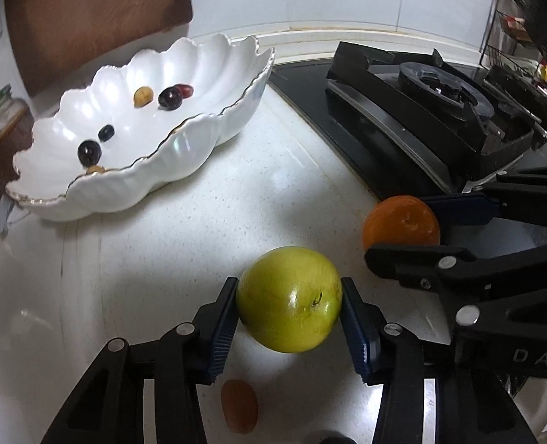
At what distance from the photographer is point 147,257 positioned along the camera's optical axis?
0.496ft

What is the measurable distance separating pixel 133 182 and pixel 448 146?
0.688 ft

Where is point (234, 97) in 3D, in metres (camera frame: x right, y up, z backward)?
(-0.040, 0.124, -0.222)

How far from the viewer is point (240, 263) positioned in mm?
146

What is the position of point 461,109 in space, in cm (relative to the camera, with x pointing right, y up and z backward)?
(16.5, 10.0, -15.3)

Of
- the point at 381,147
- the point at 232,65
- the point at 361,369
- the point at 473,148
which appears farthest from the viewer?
the point at 232,65

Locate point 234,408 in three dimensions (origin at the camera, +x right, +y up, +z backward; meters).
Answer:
(-0.020, -0.087, -0.090)

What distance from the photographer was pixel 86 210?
126 millimetres

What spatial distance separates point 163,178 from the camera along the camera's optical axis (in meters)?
0.142

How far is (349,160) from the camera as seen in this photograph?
187 mm

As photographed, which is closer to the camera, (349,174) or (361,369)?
(361,369)

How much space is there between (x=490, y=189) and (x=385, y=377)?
0.362ft

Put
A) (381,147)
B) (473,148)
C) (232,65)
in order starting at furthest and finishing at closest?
(232,65), (381,147), (473,148)

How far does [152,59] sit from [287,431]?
407 millimetres

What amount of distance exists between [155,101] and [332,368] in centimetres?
32.7

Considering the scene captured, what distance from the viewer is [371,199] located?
167 mm

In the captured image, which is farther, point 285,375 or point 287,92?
point 287,92

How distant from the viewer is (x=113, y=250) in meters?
0.155

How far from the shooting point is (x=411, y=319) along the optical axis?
0.118m

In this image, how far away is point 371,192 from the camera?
17.1cm

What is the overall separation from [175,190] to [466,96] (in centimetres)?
31.5

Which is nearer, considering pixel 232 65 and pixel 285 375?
pixel 285 375

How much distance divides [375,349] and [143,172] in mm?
136
